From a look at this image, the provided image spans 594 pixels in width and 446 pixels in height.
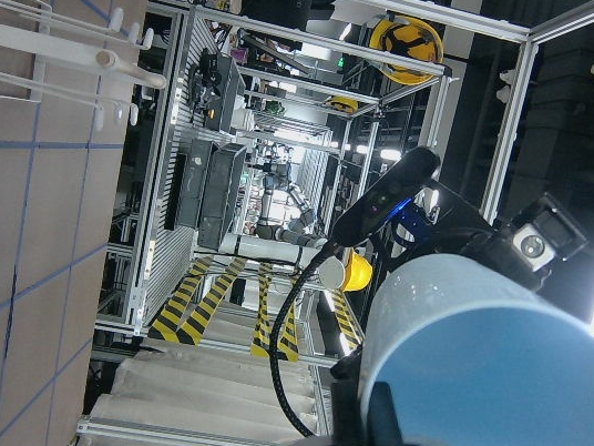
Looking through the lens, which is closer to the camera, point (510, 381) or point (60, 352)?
point (510, 381)

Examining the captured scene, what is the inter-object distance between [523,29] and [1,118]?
42.67 inches

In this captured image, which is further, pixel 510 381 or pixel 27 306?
pixel 27 306

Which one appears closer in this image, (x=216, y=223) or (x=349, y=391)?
(x=349, y=391)

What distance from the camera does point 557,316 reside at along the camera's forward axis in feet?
0.443

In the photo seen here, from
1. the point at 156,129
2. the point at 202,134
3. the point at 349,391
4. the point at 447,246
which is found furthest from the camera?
the point at 202,134

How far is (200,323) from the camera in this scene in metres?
2.137

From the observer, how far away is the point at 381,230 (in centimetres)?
37.4

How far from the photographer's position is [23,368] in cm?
90.4

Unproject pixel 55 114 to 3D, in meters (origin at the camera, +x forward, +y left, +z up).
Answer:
(0.831, 0.381, 0.171)

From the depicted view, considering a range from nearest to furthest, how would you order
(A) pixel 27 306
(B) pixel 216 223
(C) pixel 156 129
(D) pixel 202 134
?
(A) pixel 27 306, (C) pixel 156 129, (B) pixel 216 223, (D) pixel 202 134

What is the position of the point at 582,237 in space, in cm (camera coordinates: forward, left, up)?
(21.6, -12.3, -0.6)

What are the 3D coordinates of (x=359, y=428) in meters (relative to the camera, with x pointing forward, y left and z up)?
(0.130, -0.016, -0.052)

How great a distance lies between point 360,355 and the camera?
0.226 metres

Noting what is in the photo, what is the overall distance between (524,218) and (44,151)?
77.7cm

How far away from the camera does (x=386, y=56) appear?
1.708 metres

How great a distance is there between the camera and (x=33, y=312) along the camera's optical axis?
0.899 meters

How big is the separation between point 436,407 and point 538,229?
88 millimetres

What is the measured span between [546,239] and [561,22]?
1.053 metres

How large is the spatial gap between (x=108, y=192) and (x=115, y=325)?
2.732ft

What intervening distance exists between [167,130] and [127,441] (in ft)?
3.179

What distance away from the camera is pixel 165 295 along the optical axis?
2.350 metres

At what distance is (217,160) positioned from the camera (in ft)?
6.624
